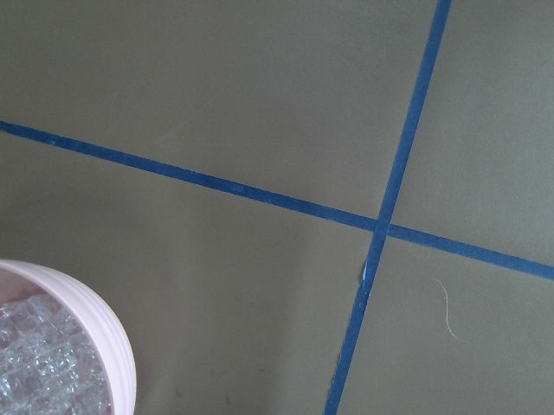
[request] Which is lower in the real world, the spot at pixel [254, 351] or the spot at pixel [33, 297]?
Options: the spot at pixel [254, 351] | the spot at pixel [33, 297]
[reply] the spot at pixel [254, 351]
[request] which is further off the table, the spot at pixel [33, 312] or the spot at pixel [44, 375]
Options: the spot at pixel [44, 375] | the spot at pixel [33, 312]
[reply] the spot at pixel [44, 375]
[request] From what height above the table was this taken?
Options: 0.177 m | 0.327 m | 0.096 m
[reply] 0.327 m
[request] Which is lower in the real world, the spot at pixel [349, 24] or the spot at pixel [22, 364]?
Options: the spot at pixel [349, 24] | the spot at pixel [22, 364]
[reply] the spot at pixel [349, 24]
